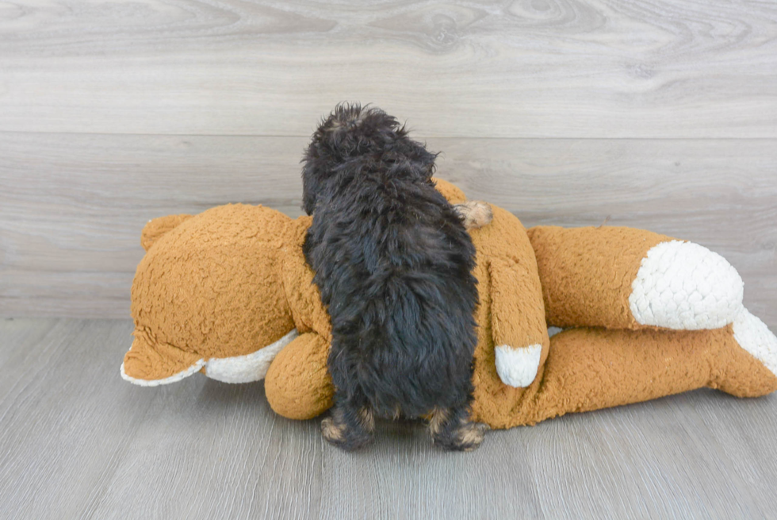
[request] Please, the length of the black puppy? Reply in plain English.
[reply] About 29.8 cm.
[request] Am I right that the black puppy is wider than 24 cm?
[reply] no
[request] To grasp the cream colored plush foot at (686, 288), what opening width is needed? Reply in plain English.
[reply] It measures about 8.0 cm.
[request] Tell me the distance from the viewpoint to the black puppy. Reply in plain English.
[reply] Maybe 61.3 cm.
